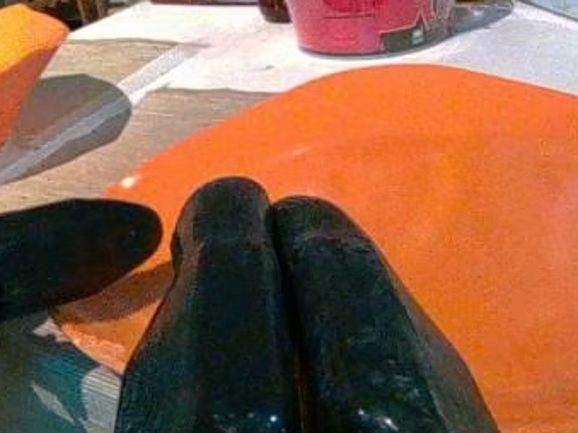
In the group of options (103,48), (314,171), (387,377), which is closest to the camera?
(387,377)

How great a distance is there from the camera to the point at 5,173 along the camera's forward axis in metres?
0.339

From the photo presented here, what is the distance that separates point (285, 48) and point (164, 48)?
96 millimetres

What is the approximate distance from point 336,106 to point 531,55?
148 millimetres

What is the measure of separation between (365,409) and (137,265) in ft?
0.532

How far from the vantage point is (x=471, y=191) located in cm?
24.7

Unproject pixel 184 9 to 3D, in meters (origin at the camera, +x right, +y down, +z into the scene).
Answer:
(-0.098, -0.194, 0.628)

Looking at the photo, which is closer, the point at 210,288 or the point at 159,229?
the point at 210,288

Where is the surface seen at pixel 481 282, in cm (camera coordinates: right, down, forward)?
(5.5, 1.9, 20.8)

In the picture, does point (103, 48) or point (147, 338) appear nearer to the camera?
point (147, 338)

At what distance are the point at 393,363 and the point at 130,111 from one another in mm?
354

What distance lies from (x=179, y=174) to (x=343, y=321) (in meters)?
0.228

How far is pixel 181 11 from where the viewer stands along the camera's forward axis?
0.623 metres

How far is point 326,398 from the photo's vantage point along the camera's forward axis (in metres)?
0.062

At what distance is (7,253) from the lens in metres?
0.179

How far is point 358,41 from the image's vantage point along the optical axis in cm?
42.2

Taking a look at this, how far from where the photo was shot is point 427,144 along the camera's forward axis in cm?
28.1

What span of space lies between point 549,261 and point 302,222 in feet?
0.481

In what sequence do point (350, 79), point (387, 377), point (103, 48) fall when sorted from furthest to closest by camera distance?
point (103, 48) > point (350, 79) > point (387, 377)

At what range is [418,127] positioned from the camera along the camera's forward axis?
0.293m

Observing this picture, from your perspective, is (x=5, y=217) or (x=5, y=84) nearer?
(x=5, y=217)

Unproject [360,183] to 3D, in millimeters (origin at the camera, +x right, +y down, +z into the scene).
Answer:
(26, -13, 264)

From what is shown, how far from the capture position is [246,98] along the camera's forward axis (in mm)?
389
